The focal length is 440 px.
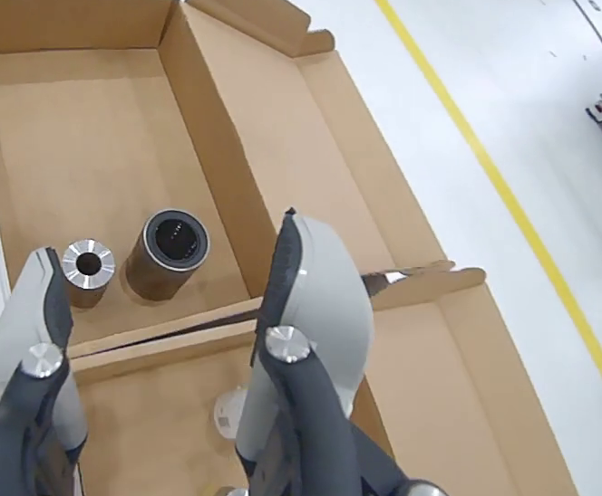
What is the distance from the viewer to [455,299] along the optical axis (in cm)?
52.4

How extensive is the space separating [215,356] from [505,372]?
323 millimetres

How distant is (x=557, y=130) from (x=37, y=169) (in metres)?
2.425

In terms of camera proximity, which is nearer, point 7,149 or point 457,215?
point 7,149

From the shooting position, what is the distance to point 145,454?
30.0cm

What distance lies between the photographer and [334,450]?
7.4 cm

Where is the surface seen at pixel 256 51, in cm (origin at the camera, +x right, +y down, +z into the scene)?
(-5.1, -22.3, 49.0)

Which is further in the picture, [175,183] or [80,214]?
[175,183]

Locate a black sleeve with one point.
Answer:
(168, 259)

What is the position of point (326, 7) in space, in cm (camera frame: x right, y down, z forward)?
(10.3, -98.5, 183.0)

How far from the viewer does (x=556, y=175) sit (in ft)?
6.863

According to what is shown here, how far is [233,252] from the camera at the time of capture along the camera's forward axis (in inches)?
15.88

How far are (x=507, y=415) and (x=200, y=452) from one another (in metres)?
0.333

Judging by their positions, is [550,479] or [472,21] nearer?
[550,479]

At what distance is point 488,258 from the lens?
5.393ft

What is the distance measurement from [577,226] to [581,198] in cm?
17.8

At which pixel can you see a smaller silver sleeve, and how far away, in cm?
[91,270], 29.5 cm

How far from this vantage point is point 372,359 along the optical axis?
361mm

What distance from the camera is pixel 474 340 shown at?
0.516 meters
